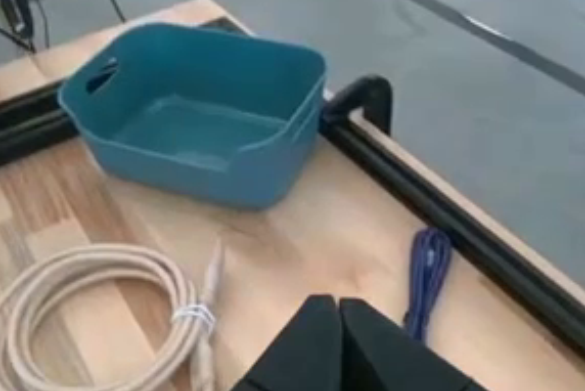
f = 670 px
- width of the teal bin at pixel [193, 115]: 0.219 metres
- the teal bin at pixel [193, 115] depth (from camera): 0.627 metres
